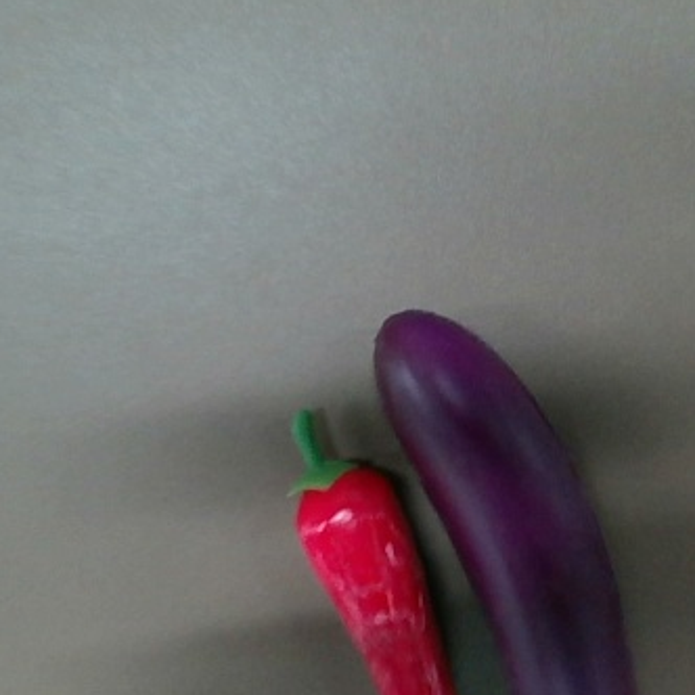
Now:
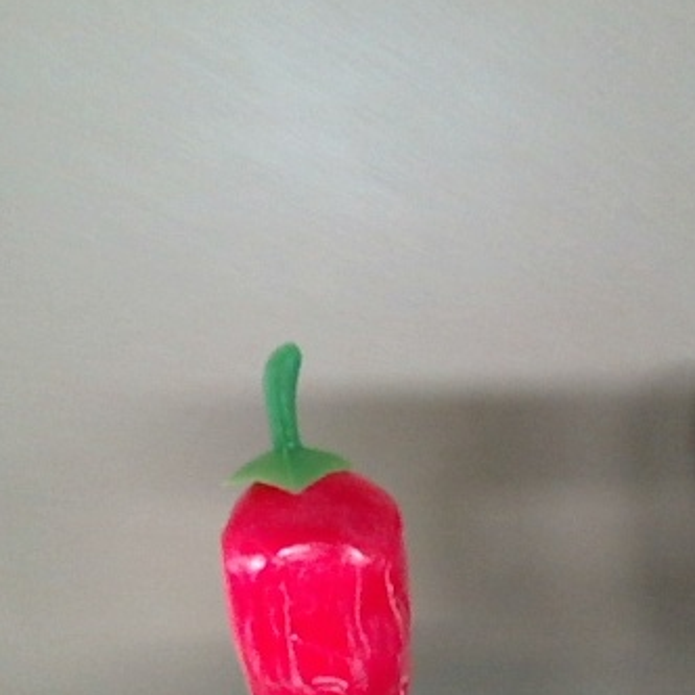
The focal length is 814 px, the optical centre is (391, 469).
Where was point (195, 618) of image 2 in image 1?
out of view
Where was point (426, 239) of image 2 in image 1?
[97, 246]
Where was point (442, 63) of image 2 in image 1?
[74, 73]
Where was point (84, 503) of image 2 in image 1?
out of view
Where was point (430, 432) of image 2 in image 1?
[145, 434]
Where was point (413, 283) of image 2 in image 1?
[95, 291]
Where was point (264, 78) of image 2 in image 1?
out of view
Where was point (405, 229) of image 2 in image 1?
[74, 239]
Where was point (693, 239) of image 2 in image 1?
[358, 206]
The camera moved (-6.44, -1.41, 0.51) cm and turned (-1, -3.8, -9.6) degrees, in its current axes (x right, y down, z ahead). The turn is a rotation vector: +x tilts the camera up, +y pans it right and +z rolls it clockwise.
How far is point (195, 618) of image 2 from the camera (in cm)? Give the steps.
In image 1: out of view, so can't triangulate
Estimated depth ≈ 25.4 cm
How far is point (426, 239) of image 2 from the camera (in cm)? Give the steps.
In image 1: (97, 246)
Lens distortion: small
Without the rotation = (97, 246) rotated by (1, 3.8, 9.6) degrees = (197, 194)
Shift in x = 197 - 426 = -229 px
Pixels from centre = 197 - 391 = -194 px
Depth = (focal length × move right - pixels from centre × move ahead) / shift = (814 × (-6.44) - (-194) × 0.51) / (-229) = (-5242.16 - (-98.94)) / (-229) = -5143.22 / (-229) = 22.5 cm
